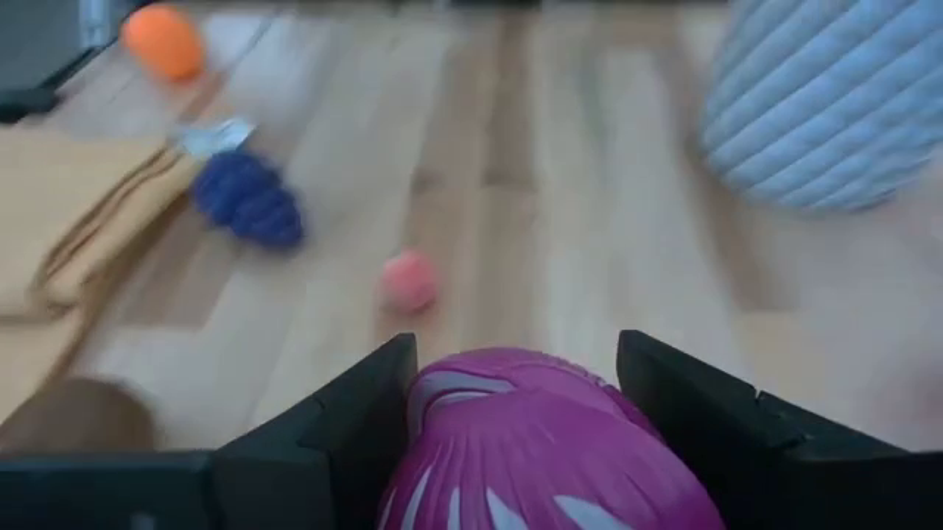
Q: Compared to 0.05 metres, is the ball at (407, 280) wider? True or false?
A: False
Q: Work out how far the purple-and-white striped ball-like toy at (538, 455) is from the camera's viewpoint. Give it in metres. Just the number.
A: 0.062
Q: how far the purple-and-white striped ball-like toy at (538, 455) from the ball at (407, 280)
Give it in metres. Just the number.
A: 0.173
